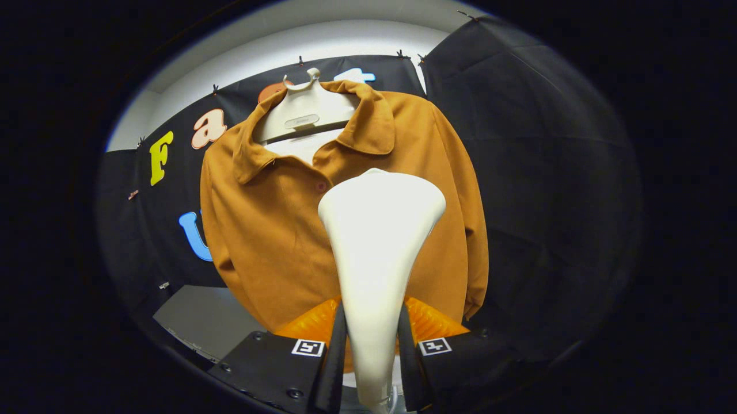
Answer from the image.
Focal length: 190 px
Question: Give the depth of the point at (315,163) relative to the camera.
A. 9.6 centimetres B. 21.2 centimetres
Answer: B. 21.2 centimetres

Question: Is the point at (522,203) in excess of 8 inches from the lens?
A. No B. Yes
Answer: B. Yes

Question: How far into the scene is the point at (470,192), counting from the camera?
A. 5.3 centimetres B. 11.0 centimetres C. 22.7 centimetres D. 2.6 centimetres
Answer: C. 22.7 centimetres

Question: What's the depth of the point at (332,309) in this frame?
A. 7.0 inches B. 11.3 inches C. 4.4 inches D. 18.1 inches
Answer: C. 4.4 inches

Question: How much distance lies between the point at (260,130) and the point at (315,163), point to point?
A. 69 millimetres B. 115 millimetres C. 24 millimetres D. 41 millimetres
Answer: B. 115 millimetres

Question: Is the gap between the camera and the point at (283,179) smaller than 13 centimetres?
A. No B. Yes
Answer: A. No

